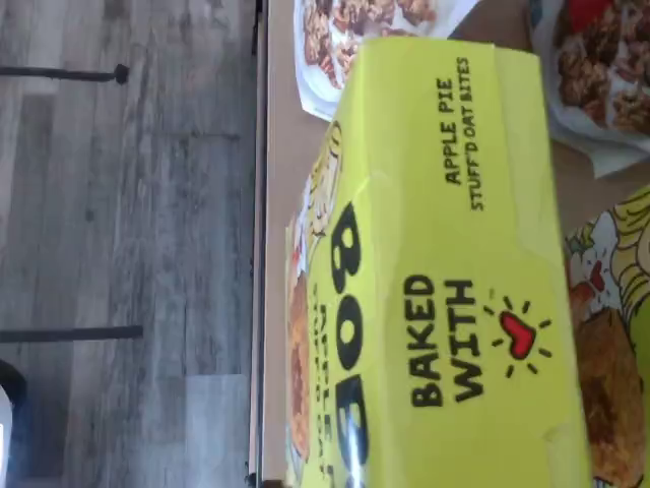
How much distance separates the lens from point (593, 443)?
0.789ft

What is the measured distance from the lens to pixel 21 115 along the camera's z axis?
106.5 cm

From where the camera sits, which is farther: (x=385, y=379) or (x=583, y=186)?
(x=583, y=186)

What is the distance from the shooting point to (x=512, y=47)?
1.173 feet

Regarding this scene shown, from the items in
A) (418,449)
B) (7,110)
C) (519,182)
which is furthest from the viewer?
(7,110)

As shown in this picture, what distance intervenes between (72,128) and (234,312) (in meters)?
0.430

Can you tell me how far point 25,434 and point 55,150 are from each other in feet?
1.524

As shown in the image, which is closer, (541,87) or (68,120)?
(541,87)

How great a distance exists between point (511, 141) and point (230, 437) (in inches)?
34.68

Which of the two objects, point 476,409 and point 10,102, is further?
point 10,102

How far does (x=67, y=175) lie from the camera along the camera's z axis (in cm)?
104.1

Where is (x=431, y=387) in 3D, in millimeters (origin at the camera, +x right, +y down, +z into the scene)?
(21, 29, 132)

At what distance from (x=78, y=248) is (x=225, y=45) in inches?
18.41

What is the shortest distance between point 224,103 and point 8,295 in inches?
19.20

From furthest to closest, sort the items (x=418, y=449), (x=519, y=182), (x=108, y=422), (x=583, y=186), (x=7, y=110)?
(x=7, y=110) > (x=108, y=422) > (x=583, y=186) > (x=519, y=182) > (x=418, y=449)

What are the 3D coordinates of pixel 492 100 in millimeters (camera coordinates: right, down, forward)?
(40, -39, 154)

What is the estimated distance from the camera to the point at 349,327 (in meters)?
0.151

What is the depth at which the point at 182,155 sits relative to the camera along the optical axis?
1082mm

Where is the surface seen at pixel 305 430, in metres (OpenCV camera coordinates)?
(-0.010, 0.059, 0.206)

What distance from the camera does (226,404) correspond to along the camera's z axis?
96.5 centimetres

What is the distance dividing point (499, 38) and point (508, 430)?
0.288 meters

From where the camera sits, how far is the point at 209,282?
1020 millimetres

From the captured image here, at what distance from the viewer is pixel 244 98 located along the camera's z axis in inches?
44.67
